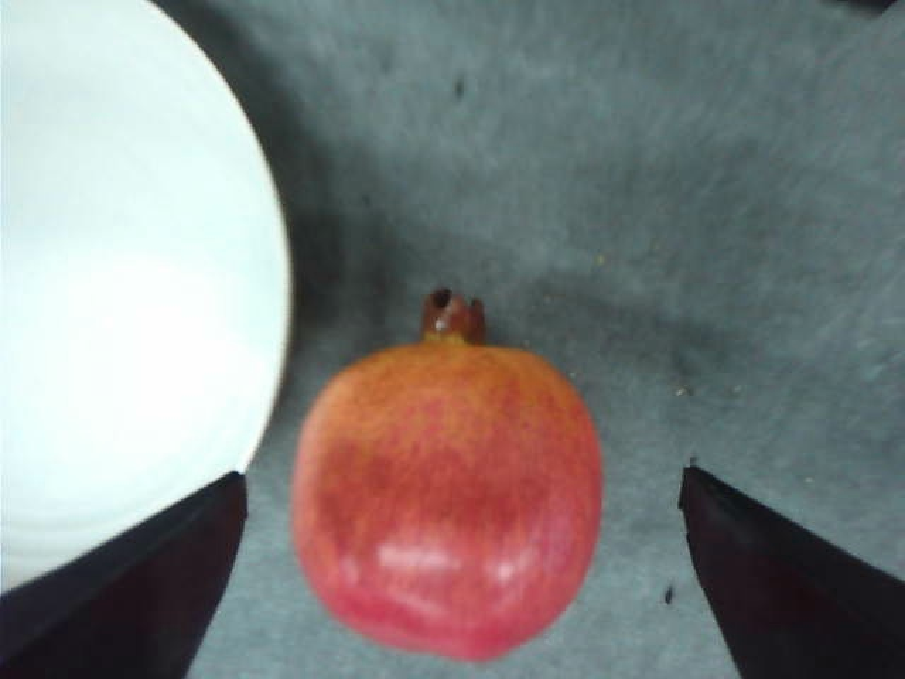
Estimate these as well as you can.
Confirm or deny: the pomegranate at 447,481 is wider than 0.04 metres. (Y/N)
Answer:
Y
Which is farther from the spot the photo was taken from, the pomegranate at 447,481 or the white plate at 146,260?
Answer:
the white plate
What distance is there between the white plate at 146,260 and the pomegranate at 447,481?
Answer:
roughly 13.6 centimetres
